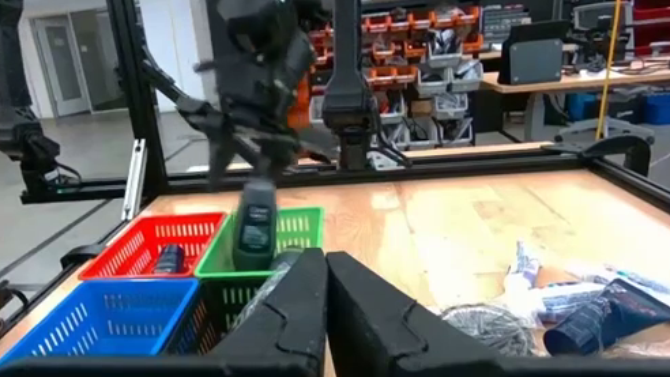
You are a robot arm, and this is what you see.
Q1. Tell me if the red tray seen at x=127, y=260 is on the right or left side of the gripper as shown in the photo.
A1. left

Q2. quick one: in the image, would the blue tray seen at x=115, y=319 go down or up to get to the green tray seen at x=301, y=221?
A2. up

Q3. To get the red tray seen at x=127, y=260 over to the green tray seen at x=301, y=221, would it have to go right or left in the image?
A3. right

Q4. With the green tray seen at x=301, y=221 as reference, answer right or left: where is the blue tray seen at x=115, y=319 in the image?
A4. left

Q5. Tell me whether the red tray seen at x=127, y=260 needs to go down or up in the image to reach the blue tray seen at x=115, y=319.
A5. down

